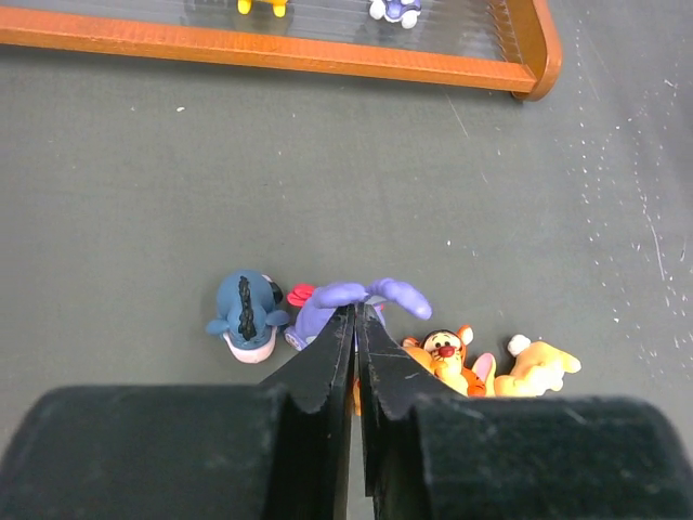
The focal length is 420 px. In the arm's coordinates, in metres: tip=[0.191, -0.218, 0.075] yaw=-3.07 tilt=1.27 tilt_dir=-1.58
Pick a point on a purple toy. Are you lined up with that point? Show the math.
Purple toy: at (318, 303)
Going straight down, the gripper lands at: (324, 347)
Offset right in the image ≈ -0.012 m
Offset up in the image ≈ 0.007 m
Image right, in the arm's axes = (cos(yaw), sin(yaw)) = (cos(-3.07), sin(-3.07)) = (-0.997, -0.072)
Image up, in the arm's axes = (-sin(yaw), cos(yaw)) = (0.072, -0.997)
Move = offset right · image right + offset up · image up = -0.012 · (-0.997, -0.072) + 0.007 · (0.072, -0.997) = (0.012, -0.006) m
Goal = tip + move = (0.191, -0.218) + (0.012, -0.006) = (0.203, -0.224) m
Distance to move = √(0.012² + (-0.006)²) = 0.013 m
Lined up (within 0.02 m)? 0.013 < 0.02, so yes
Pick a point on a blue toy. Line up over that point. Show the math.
Blue toy: at (249, 320)
Going straight down, the gripper lands at: (324, 347)
Offset right in the image ≈ -0.036 m
Offset up in the image ≈ 0.002 m
Image right, in the arm's axes = (cos(yaw), sin(yaw)) = (cos(-3.07), sin(-3.07)) = (-0.997, -0.072)
Image up, in the arm's axes = (-sin(yaw), cos(yaw)) = (0.072, -0.997)
Move = offset right · image right + offset up · image up = -0.036 · (-0.997, -0.072) + 0.002 · (0.072, -0.997) = (0.036, 0.001) m
Goal = tip + move = (0.191, -0.218) + (0.036, 0.001) = (0.227, -0.217) m
Distance to move = √(0.036² + 0.001²) = 0.036 m
Lined up before the move (within 0.02 m)? 0.036 ≥ 0.02, so no
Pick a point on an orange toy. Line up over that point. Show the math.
Orange toy: at (539, 368)
Going straight down, the gripper lands at: (324, 347)
Offset right in the image ≈ 0.104 m
Offset up in the image ≈ -0.009 m
Image right, in the arm's axes = (cos(yaw), sin(yaw)) = (cos(-3.07), sin(-3.07)) = (-0.997, -0.072)
Image up, in the arm's axes = (-sin(yaw), cos(yaw)) = (0.072, -0.997)
Move = offset right · image right + offset up · image up = 0.104 · (-0.997, -0.072) + (-0.009) · (0.072, -0.997) = (-0.104, 0.001) m
Goal = tip + move = (0.191, -0.218) + (-0.104, 0.001) = (0.087, -0.217) m
Distance to move = √((-0.104)² + 0.001²) = 0.104 m
Lined up before the move (within 0.02 m)? 0.104 ≥ 0.02, so no
